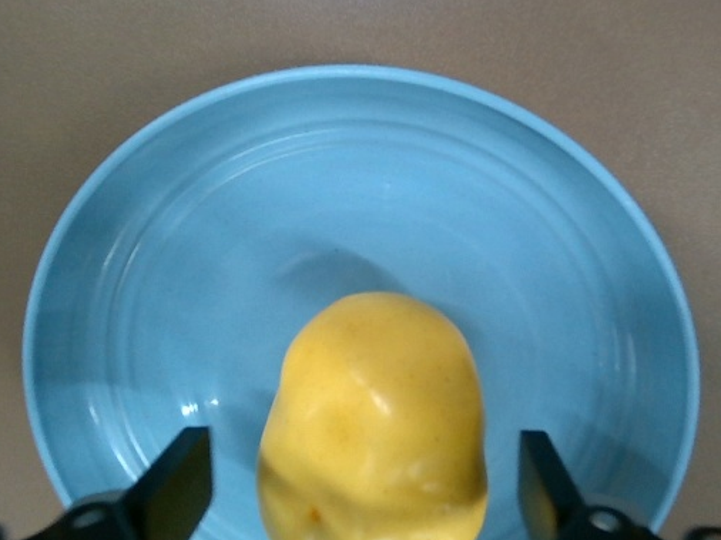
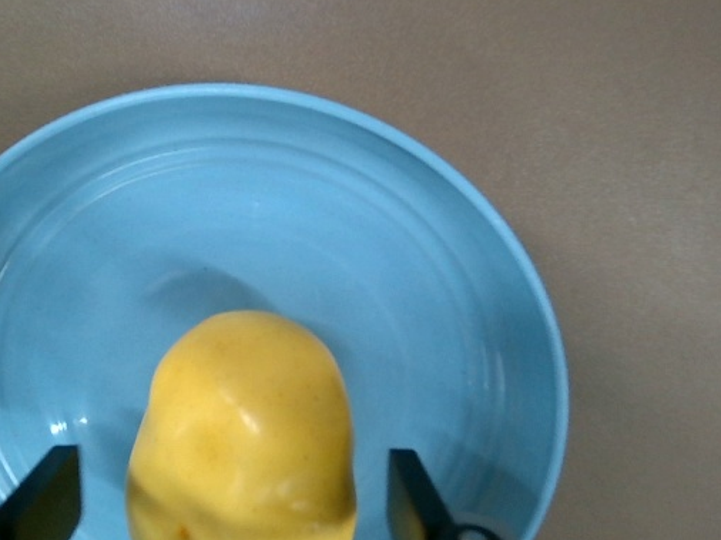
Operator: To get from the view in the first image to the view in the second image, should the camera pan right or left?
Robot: right
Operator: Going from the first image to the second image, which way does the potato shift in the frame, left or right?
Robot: left
